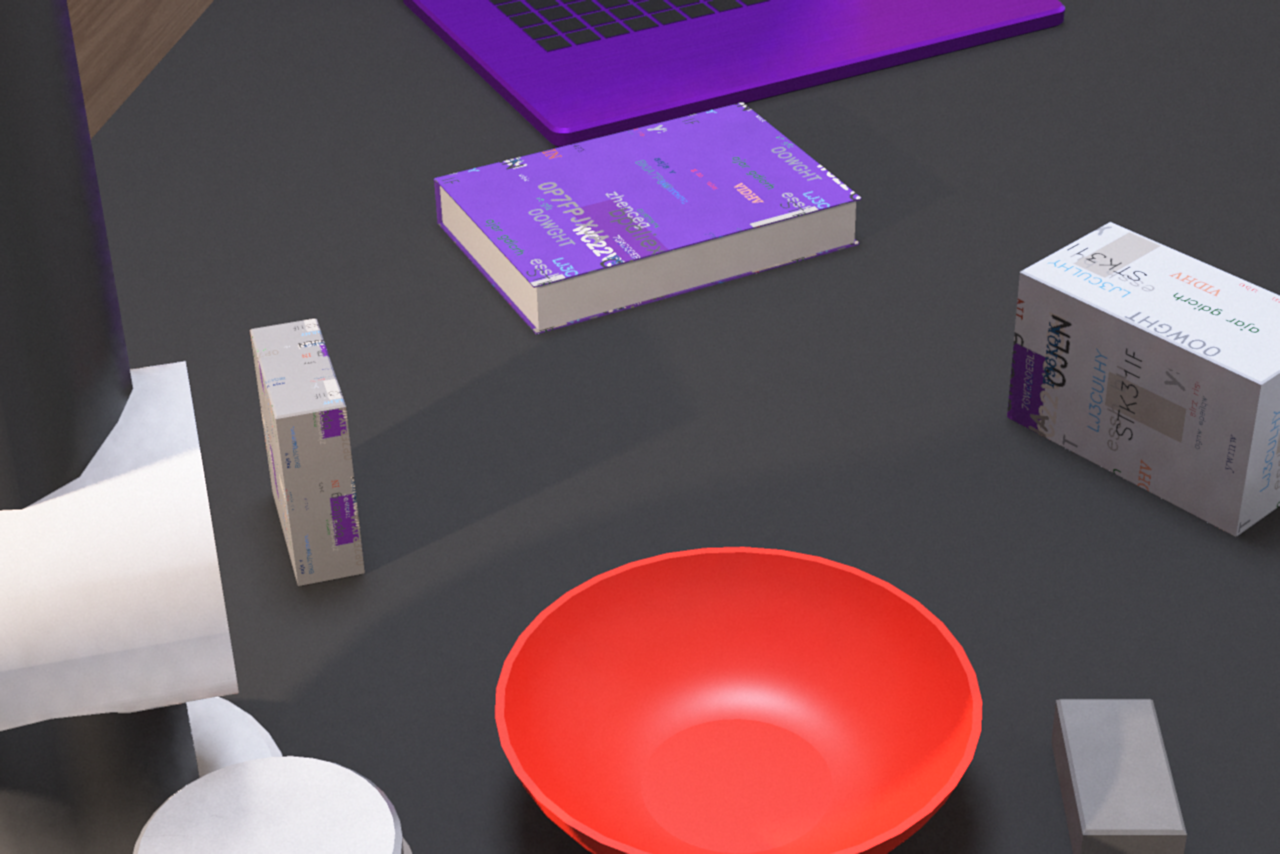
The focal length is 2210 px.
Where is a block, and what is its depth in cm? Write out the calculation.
Pixel: (1116, 778)
Edges: (1060, 788), (1169, 767)
Size in pixels = √((1169 − 1060)² + (788 − 767)²) = 111 px
True size ≈ 3.8 cm
Distance from the camera = focal length × true size ÷ size in pixels = 2210 × 3.8 ÷ 111 = 75.7 cm
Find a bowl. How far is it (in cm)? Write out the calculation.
Pixel: (738, 708)
Edges: (496, 700), (981, 700)
Size in pixels = 981 − 496 = 485 px
True size ≈ 16.8 cm
Distance from the camera = focal length × true size ÷ size in pixels = 2210 × 16.8 ÷ 485 = 76.6 cm
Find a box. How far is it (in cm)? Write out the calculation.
Pixel: (1154, 372)
Edges: (1113, 472), (1204, 263)
Size in pixels = √((1204 − 1113)² + (472 − 263)²) = 228 px
True size ≈ 9.7 cm
Distance from the camera = focal length × true size ÷ size in pixels = 2210 × 9.7 ÷ 228 = 94.0 cm
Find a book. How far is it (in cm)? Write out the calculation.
Pixel: (644, 215)
Edges: (471, 259), (826, 171)
Size in pixels = √((826 − 471)² + (259 − 171)²) = 366 px
True size ≈ 18.6 cm
Distance from the camera = focal length × true size ÷ size in pixels = 2210 × 18.6 ÷ 366 = 112.3 cm
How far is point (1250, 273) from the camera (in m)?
1.087
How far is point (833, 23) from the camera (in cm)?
131.0
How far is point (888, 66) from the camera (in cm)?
128.2
